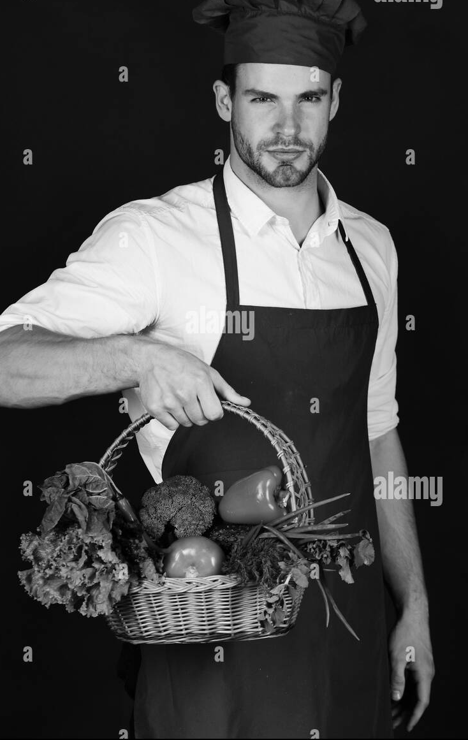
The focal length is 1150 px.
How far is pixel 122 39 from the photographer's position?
3.33 m

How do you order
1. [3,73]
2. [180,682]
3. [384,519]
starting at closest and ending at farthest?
[180,682] → [384,519] → [3,73]

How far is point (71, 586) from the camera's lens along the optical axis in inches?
68.5

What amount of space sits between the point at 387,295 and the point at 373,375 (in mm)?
190

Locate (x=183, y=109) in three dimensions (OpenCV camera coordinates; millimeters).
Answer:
(-149, -765, 3382)

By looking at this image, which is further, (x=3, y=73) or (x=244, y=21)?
(x=3, y=73)

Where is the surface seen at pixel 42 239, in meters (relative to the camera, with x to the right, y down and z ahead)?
(-0.55, -0.38, 3.31)

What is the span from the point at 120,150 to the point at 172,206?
1000 mm

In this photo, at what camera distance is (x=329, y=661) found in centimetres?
235

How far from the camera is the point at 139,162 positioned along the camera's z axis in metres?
3.36

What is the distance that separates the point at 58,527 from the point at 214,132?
1888 mm

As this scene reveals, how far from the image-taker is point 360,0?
3401 mm

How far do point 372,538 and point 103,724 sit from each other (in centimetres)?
126

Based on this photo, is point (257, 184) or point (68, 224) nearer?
point (257, 184)

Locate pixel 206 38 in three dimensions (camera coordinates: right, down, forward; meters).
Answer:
(-0.08, -0.97, 3.38)

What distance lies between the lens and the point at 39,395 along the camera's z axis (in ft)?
6.60

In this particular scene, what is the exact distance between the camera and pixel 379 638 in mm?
2503

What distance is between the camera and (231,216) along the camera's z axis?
2.44 metres

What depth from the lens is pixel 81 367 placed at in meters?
1.97

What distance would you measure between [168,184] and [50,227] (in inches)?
14.6

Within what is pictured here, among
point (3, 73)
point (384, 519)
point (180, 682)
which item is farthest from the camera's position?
point (3, 73)

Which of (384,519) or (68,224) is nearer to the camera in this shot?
(384,519)

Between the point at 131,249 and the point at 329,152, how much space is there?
131cm
